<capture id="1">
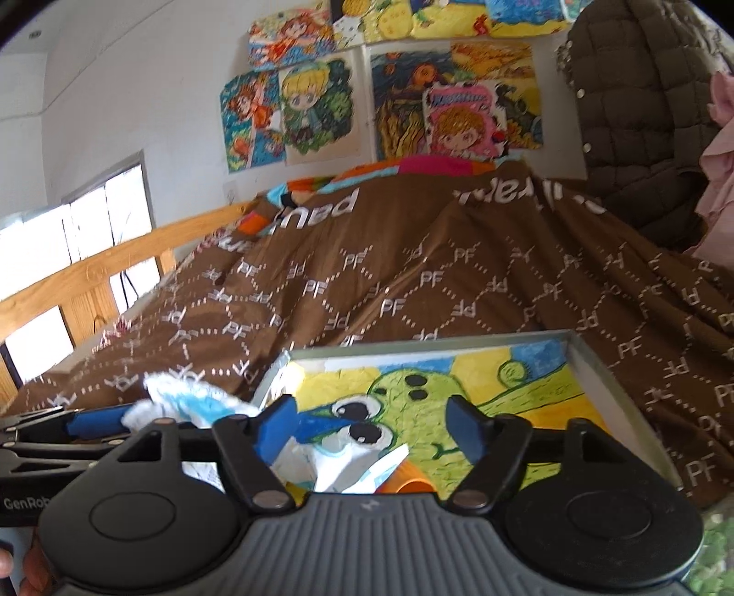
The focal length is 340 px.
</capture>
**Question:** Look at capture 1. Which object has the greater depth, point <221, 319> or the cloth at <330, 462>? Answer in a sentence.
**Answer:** For point <221, 319> versus the cloth at <330, 462>, the deeper object is point <221, 319>.

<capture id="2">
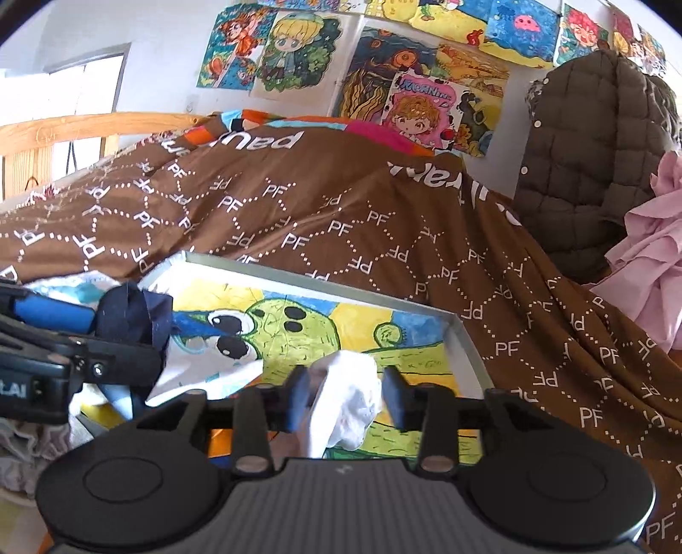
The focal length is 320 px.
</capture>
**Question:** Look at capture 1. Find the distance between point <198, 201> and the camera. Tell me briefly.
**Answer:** Measured from the camera, point <198, 201> is 46.2 in away.

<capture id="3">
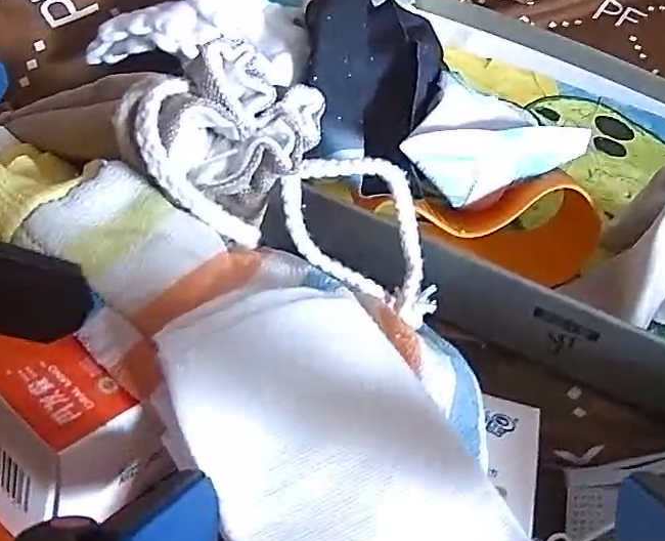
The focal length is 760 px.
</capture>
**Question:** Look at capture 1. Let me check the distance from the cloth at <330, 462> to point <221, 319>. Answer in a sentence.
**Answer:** Between the cloth at <330, 462> and point <221, 319>, the distance is 12.1 in.

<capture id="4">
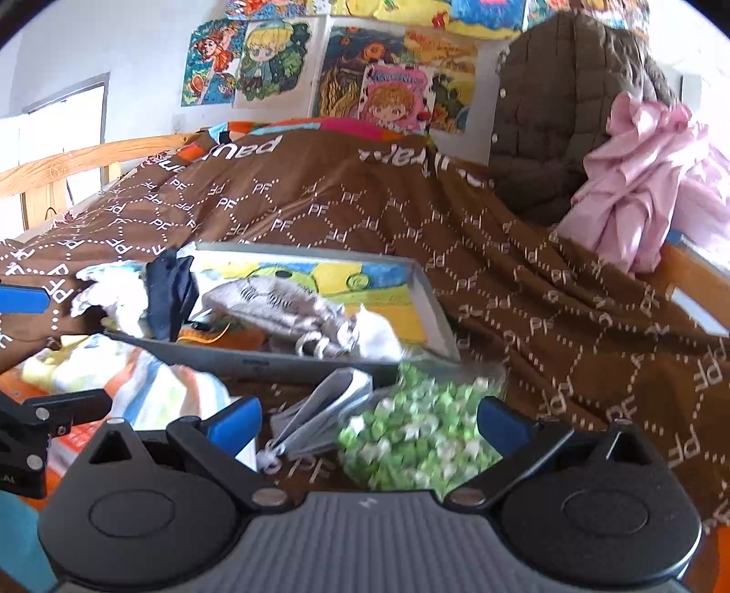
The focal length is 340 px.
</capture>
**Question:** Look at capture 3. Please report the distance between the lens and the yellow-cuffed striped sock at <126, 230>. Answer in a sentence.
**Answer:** The camera's distance to the yellow-cuffed striped sock at <126, 230> comes out to 7.1 in.

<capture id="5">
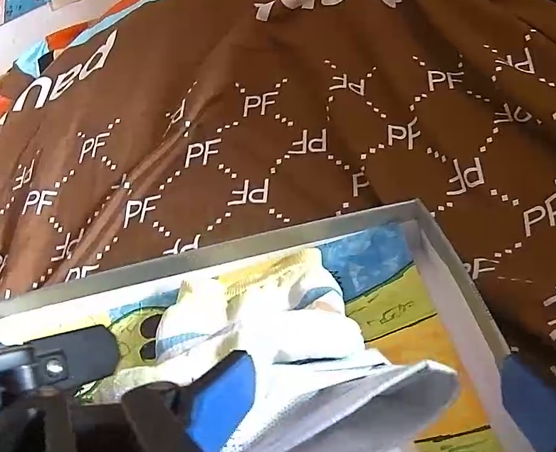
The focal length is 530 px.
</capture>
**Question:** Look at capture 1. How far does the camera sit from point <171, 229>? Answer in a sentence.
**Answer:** Relative to the camera, point <171, 229> sits at a depth of 25.0 in.

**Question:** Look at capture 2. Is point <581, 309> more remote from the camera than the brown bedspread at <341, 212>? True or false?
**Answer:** false

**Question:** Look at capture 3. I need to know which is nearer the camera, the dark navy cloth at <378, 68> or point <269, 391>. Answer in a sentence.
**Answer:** Checking the dark navy cloth at <378, 68> against point <269, 391>, the one with less depth is point <269, 391>.

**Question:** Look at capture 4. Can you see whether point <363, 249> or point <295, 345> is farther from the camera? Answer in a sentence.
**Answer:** Of point <363, 249> and point <295, 345>, the more distant from the viewpoint is point <363, 249>.

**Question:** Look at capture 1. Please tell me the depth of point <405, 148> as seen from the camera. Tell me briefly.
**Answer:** The depth of point <405, 148> is 37.2 in.

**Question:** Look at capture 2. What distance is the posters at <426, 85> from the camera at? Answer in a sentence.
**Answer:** The camera sees the posters at <426, 85> at a depth of 32.5 in.

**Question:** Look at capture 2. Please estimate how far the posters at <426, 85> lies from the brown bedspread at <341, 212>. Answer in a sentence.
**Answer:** The distance separating the posters at <426, 85> and the brown bedspread at <341, 212> is roughly 27.6 in.

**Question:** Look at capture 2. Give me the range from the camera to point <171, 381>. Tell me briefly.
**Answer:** The photo places point <171, 381> at a depth of 6.2 in.

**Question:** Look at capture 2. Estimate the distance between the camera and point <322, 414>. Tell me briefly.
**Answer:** The distance between the lens and point <322, 414> is 7.2 in.

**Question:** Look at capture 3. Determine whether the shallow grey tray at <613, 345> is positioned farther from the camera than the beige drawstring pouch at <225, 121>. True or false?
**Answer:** true

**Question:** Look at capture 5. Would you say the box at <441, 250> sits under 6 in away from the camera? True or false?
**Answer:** false

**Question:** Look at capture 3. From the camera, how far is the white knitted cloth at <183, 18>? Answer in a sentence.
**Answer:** The camera sees the white knitted cloth at <183, 18> at a depth of 10.8 in.

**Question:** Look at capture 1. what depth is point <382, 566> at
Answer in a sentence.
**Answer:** The estimated depth of point <382, 566> from the camera is 1.5 in.

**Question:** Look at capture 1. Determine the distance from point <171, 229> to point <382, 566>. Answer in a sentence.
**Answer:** The segment joining point <171, 229> and point <382, 566> has a length of 30.5 in.

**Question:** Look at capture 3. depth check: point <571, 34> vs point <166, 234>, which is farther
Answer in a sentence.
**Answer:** Depth comparison of point <571, 34> and point <166, 234>: the farther is point <571, 34>.

